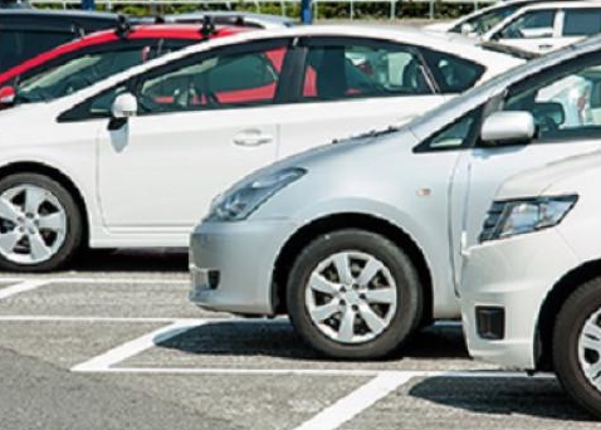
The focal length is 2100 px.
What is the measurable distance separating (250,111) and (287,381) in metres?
3.43

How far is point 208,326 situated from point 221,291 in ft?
3.75

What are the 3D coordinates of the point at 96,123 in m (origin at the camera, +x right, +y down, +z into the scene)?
(-1.28, -0.57, 13.14)

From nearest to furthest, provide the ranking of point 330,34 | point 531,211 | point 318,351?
point 531,211 → point 318,351 → point 330,34

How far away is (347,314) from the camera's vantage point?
10019 millimetres

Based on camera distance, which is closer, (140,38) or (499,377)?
(499,377)

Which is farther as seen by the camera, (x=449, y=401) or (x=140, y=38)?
(x=140, y=38)

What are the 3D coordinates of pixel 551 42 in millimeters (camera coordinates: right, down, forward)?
(3658, -2521, 30543)

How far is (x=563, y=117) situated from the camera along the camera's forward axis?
393 inches

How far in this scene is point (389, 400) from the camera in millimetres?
9072

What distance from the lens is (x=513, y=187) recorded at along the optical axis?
8.55m

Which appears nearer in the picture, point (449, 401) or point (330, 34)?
point (449, 401)

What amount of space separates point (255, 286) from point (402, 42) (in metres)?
3.05

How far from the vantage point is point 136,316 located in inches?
462

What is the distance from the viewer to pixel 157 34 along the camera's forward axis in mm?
14795

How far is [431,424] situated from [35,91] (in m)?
6.95

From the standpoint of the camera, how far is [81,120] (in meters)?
13.2

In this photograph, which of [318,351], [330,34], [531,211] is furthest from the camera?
[330,34]

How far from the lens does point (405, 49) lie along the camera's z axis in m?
12.8

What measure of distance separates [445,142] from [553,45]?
20.5 meters

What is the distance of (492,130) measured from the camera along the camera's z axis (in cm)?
951

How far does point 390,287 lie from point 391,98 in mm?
2842

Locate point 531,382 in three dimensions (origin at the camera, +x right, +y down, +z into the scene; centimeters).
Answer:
(104, 76, 949)
